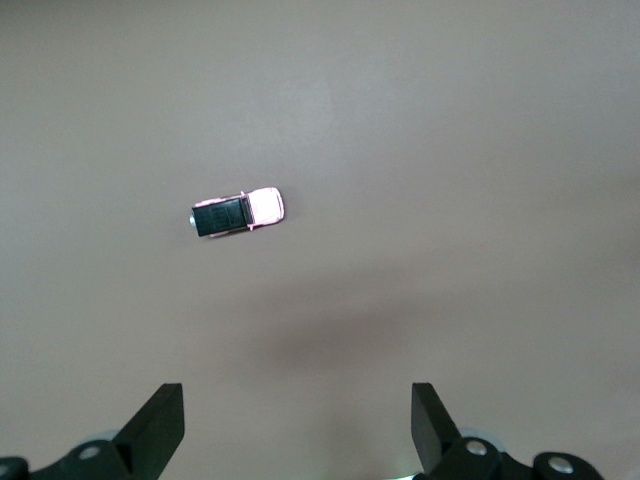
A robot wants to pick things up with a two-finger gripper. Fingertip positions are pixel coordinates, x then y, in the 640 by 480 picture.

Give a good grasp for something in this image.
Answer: [[234, 190], [244, 233]]

